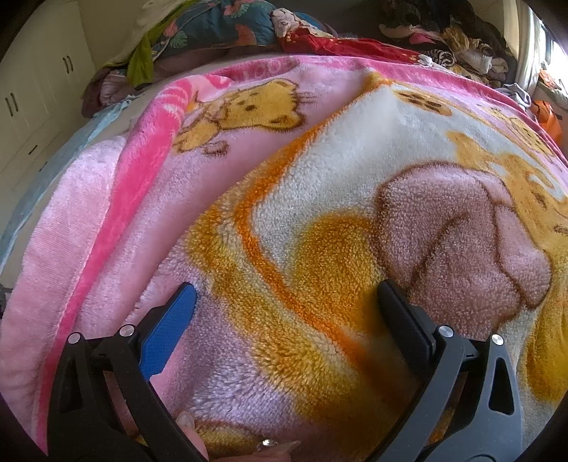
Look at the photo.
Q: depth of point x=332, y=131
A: 5.3 in
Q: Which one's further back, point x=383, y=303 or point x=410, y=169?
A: Point x=410, y=169
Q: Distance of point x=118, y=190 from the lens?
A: 4.6 in
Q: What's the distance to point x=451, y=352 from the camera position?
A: 1.9 in
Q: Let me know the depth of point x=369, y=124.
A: 6.1 in
